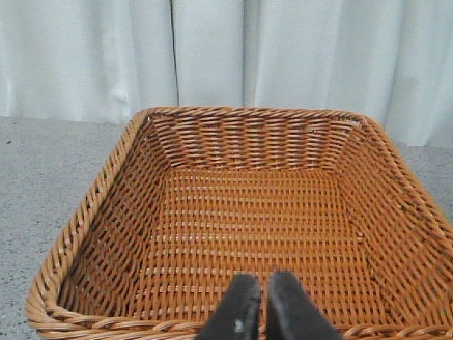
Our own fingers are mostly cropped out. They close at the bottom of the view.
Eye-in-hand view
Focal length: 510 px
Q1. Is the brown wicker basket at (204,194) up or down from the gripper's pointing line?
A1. down

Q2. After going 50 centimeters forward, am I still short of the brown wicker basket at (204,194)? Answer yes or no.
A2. no

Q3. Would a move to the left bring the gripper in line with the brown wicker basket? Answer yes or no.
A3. yes

